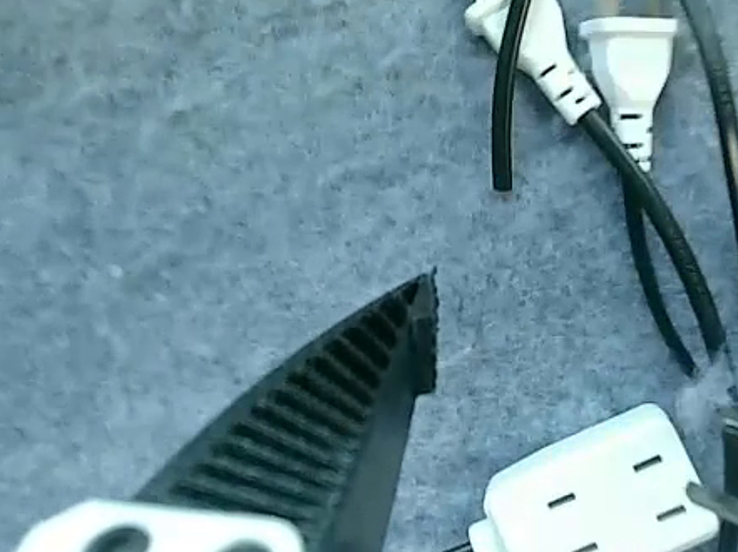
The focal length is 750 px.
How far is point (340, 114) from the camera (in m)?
0.201
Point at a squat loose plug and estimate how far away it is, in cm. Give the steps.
Location: (631, 62)
Edges: (590, 55), (667, 72)
Span in pixels = sqrt((667 - 590)^2 + (72 - 55)^2) = 79 px
Physical span ≈ 1.9 cm
Distance from the camera = focal length * physical span / span in pixels = 750 * 1.9 / 79 = 18.0 cm
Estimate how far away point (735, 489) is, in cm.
18.3
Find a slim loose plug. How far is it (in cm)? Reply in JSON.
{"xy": [526, 27], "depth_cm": 18.5}
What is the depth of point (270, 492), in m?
0.085
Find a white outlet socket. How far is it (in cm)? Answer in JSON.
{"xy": [589, 514], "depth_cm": 17.4}
